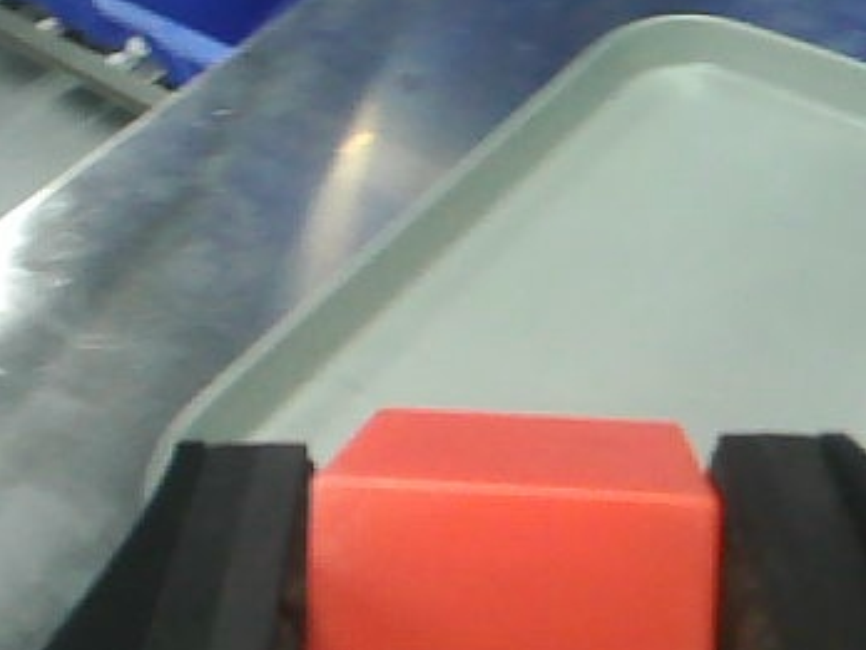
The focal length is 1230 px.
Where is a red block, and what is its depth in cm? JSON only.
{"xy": [513, 646], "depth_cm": 9.5}
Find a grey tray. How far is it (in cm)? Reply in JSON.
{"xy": [735, 230], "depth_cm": 37.3}
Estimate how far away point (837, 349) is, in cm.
33.5
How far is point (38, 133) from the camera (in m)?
1.617
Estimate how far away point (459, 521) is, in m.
0.090
